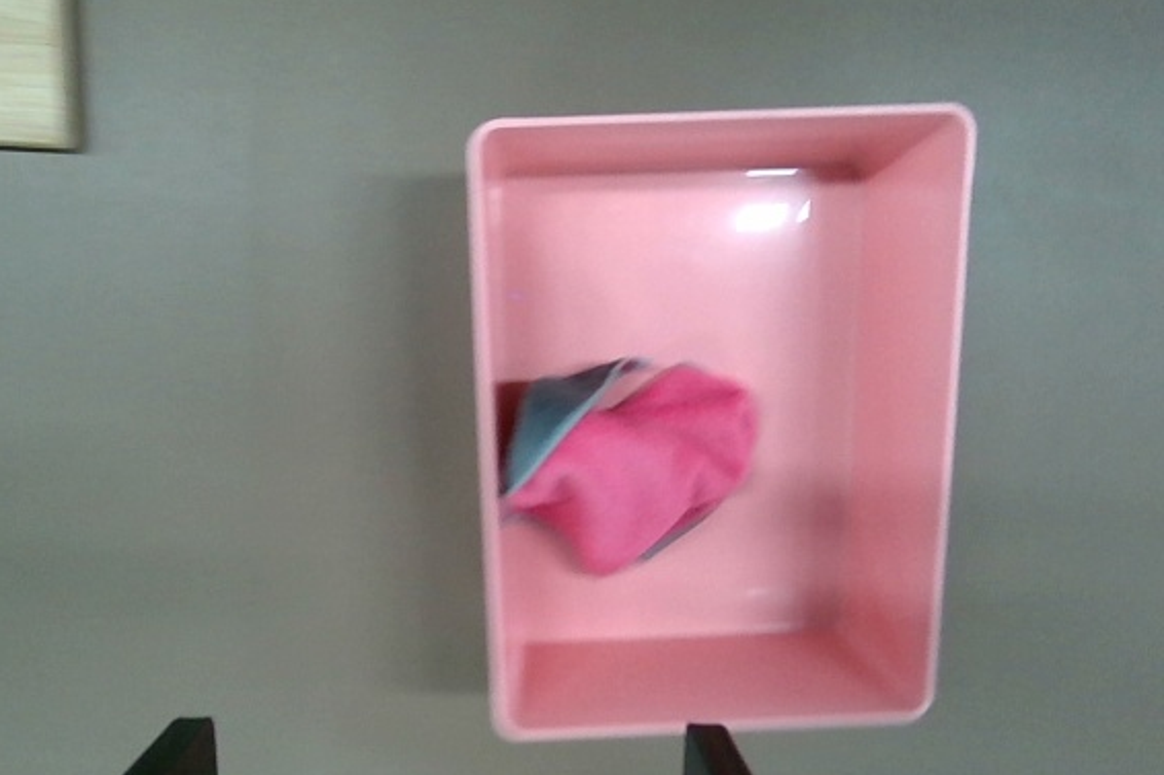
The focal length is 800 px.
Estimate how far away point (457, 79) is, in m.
0.462
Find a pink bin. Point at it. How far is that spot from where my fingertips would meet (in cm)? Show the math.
Where the fingertips would meet: pixel (458, 741), depth ≈ 16.4 cm
Pink bin: pixel (782, 247), depth ≈ 48.2 cm
Ahead = object depth - fingertip depth = 48.2 - 16.4 = 31.8 cm
Right of the fingertips ≈ 17.6 cm
Down from the fingertips ≈ -18.4 cm
Distance = sqrt(ahead^2 + right^2 + down^2) = sqrt(31.8^2 + 17.6^2 + (-18.4)^2) = 40.7 cm
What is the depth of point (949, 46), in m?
0.460
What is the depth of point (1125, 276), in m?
0.485
